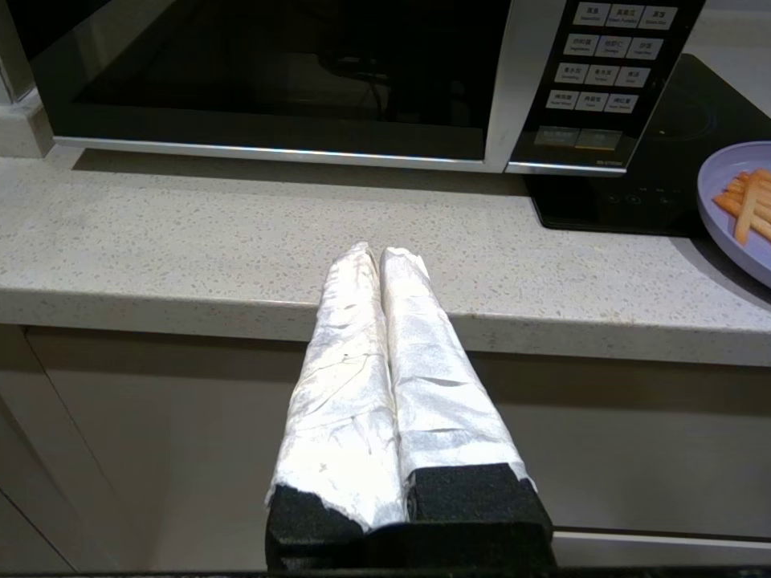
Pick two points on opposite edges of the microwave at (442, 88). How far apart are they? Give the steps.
True size ≈ 47.5 cm
Endpoints: (38, 88), (663, 88)
Size in the image = 663 - 38 = 625 px
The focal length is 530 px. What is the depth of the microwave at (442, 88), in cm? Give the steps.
Depth = focal length · true size / size in the image = 530 · 47.5 / 625 = 40.3 cm
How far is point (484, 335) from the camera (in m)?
0.363
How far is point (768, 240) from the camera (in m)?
0.412
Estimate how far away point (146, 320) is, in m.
0.368
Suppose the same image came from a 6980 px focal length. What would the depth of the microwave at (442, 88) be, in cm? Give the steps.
Depth = focal length · true size / size in the image = 6980 · 47.5 / 625 = 530.5 cm
